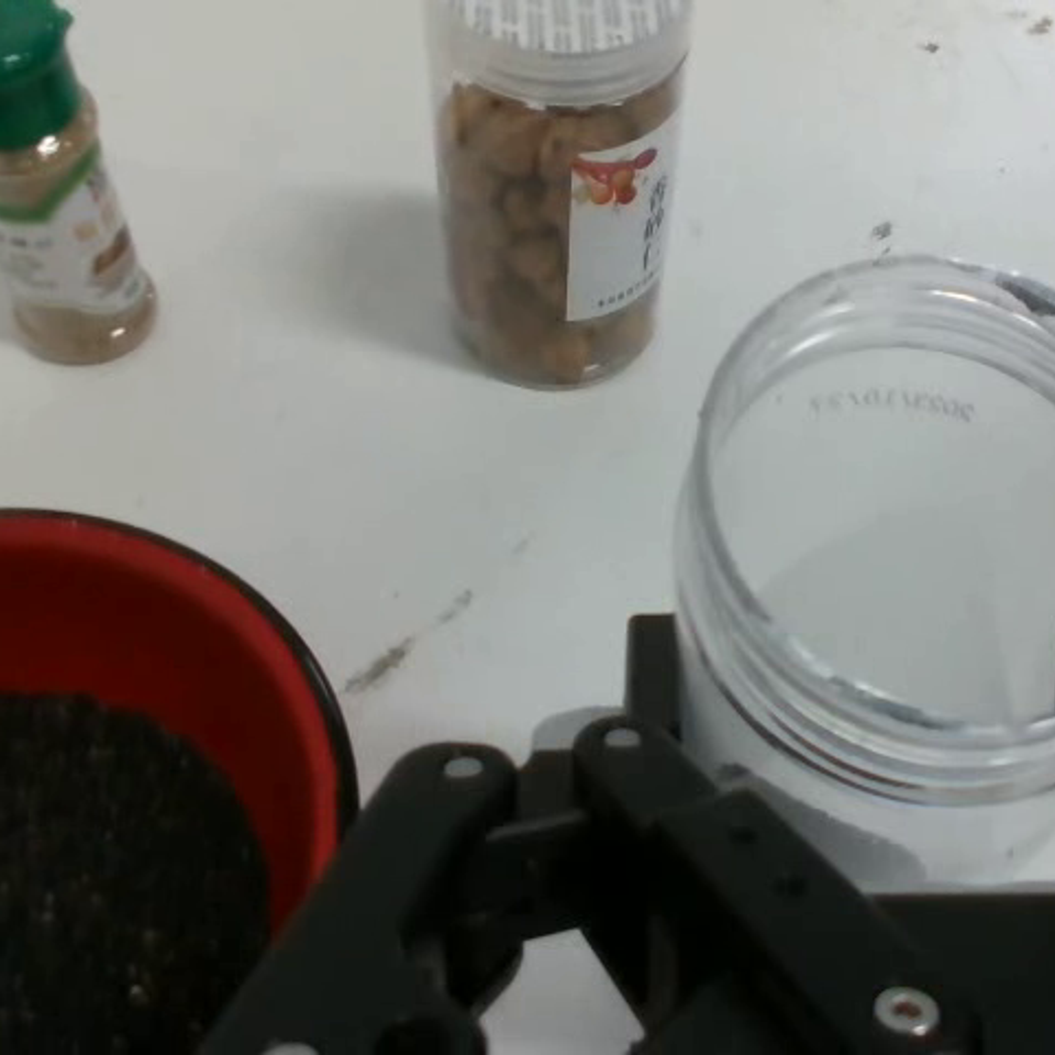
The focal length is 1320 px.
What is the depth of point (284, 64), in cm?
45.4
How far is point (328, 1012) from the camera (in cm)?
10.0
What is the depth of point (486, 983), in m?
0.14
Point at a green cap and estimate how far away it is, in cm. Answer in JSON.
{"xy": [18, 93], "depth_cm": 30.6}
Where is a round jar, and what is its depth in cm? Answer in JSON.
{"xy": [557, 93], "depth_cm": 30.1}
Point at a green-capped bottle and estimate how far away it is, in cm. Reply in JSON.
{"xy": [38, 185], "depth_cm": 32.7}
